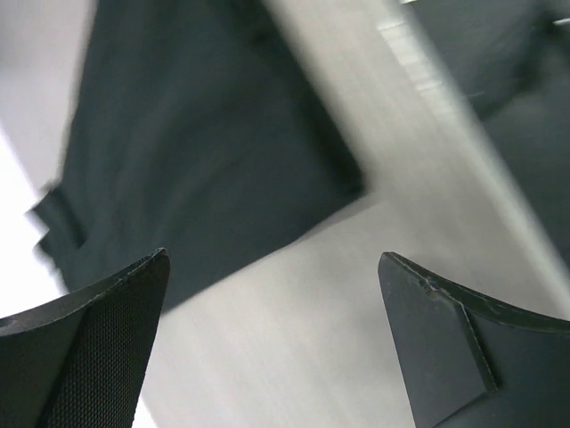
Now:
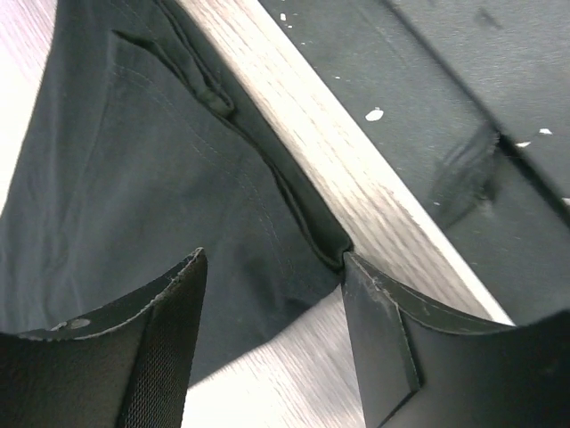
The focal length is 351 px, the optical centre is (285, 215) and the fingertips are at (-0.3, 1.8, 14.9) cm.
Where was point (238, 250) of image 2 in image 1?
[262, 165]
